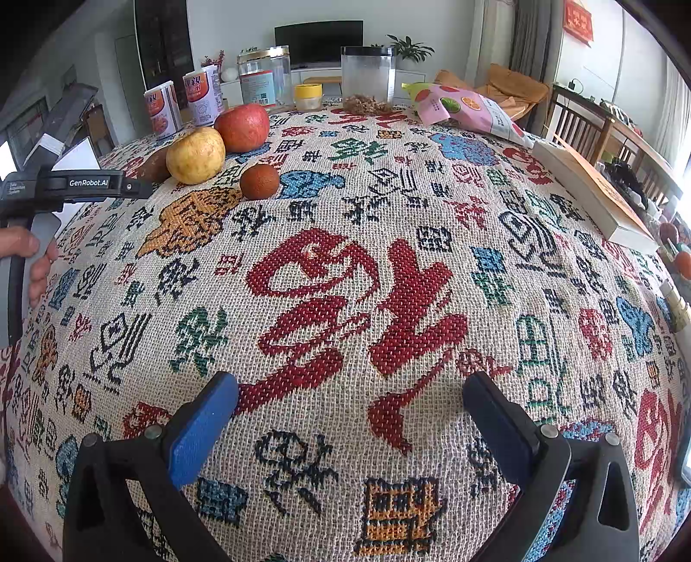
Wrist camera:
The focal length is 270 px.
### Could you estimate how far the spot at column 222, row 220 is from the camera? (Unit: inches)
Roughly 6.9 inches.

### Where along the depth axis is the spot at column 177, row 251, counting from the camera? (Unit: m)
Depth: 0.161 metres.

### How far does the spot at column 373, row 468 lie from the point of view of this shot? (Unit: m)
The camera is 0.088 metres from the spot at column 373, row 468.

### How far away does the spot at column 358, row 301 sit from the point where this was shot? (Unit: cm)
It's about 13.4 centimetres away.

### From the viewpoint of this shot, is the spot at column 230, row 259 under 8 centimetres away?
No.

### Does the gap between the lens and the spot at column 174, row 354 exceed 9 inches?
No.

